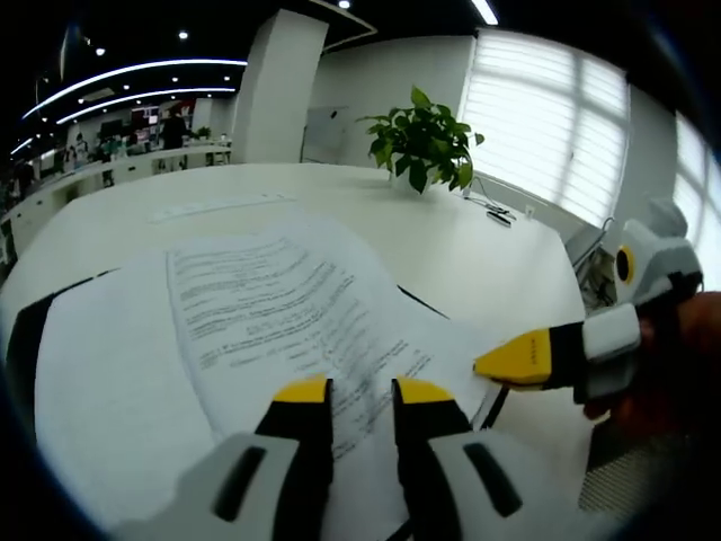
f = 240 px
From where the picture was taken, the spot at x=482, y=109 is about 174.7 centimeters away.
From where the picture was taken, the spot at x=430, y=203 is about 68.5 centimeters away.
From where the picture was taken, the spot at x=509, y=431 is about 10.7 centimeters away.
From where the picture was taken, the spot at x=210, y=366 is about 10.8 centimeters away.
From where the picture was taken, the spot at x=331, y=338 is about 15.0 centimeters away.
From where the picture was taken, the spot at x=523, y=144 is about 160.6 centimeters away.
